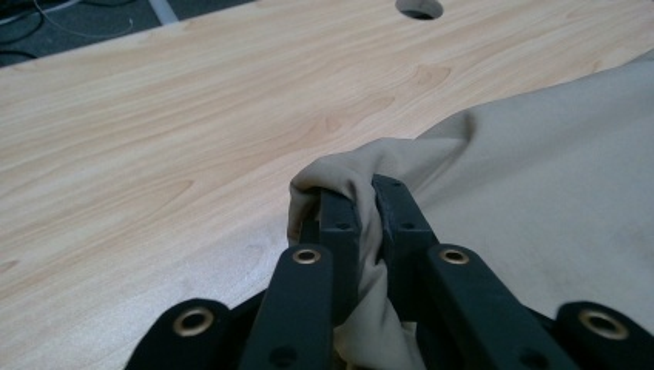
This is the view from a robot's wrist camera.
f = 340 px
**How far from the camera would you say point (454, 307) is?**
5.8 centimeters

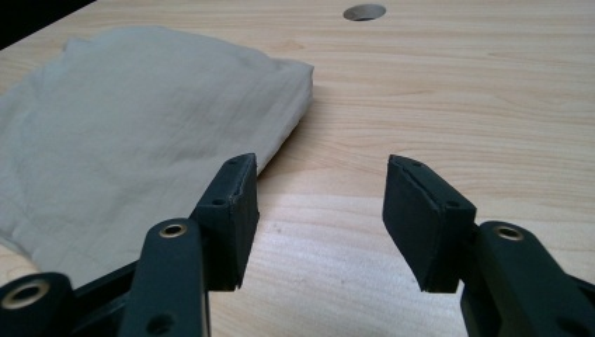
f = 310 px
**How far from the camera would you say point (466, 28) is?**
29.6 centimeters

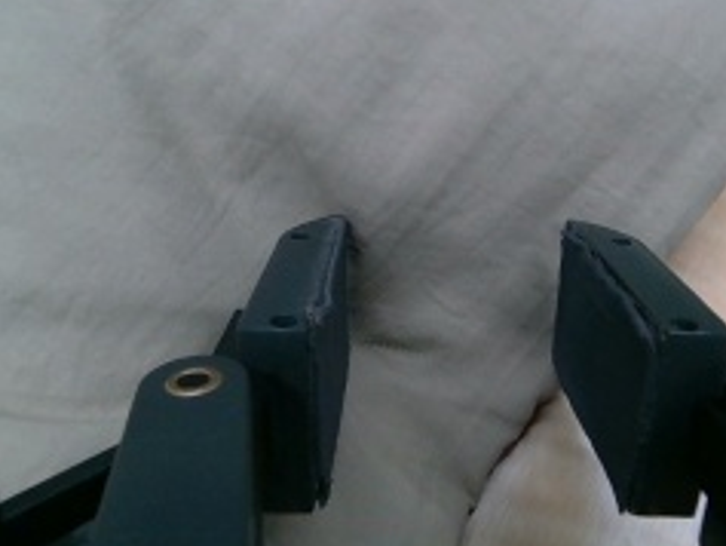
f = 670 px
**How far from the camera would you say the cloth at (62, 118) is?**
12.1 centimeters

